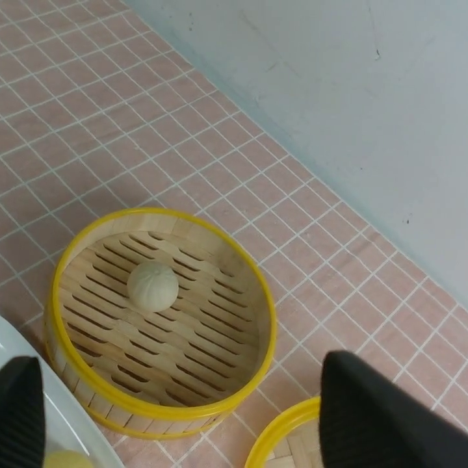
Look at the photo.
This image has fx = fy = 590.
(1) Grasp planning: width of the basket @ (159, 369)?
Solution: About 23.1 cm across.
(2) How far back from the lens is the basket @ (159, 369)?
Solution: I'd say 56.8 cm.
